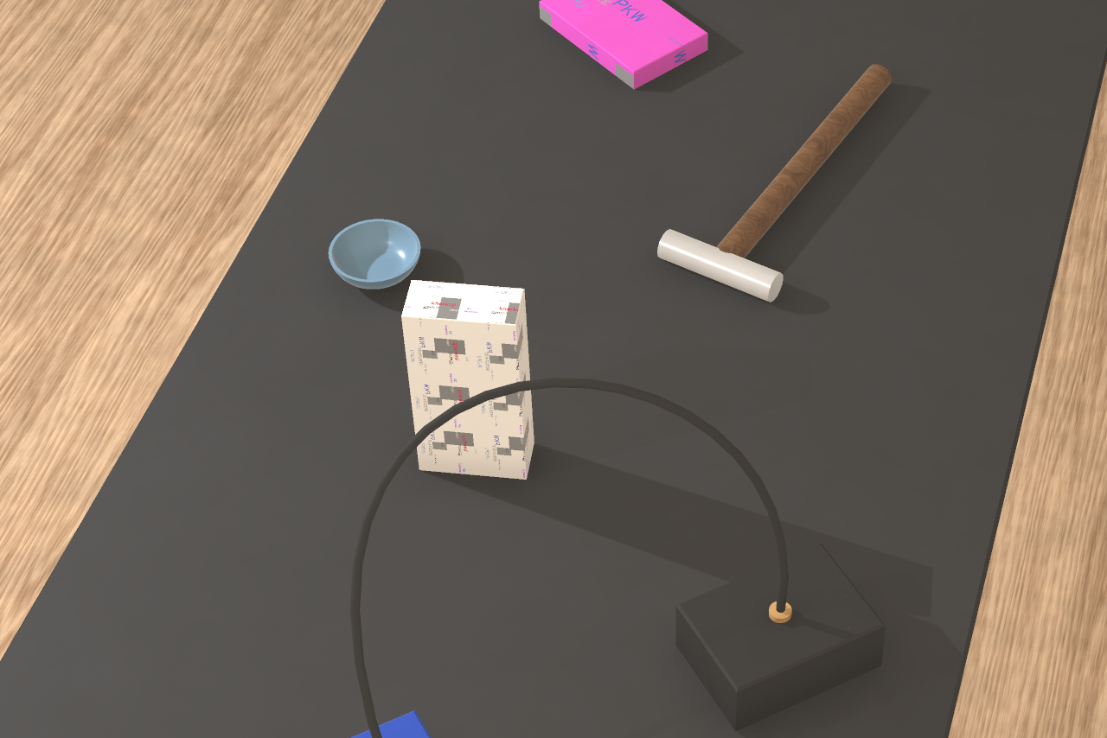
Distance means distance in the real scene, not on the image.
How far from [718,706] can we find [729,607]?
0.240ft

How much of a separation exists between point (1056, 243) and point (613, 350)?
40.7cm

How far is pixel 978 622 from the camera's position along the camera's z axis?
9.506 ft

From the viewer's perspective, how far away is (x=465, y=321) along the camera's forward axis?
1.77 m

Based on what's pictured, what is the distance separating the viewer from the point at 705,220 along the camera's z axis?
209.8 cm

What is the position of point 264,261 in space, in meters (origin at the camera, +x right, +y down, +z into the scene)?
(-0.256, -0.095, 2.082)

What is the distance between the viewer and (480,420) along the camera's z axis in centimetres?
184.7

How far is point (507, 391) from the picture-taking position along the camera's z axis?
156.3cm

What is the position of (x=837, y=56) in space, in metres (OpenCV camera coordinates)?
(0.272, -0.299, 2.253)

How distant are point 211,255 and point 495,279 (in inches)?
56.41

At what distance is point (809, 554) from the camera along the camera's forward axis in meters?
1.76

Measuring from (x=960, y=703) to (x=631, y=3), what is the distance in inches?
39.71

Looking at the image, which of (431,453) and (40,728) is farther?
(431,453)

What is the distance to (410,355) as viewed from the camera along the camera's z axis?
5.925 feet

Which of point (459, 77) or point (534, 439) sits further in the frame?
point (459, 77)

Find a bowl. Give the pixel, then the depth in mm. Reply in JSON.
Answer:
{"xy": [374, 253], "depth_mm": 2078}

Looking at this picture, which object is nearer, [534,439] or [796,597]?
[796,597]

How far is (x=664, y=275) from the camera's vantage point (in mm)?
2051
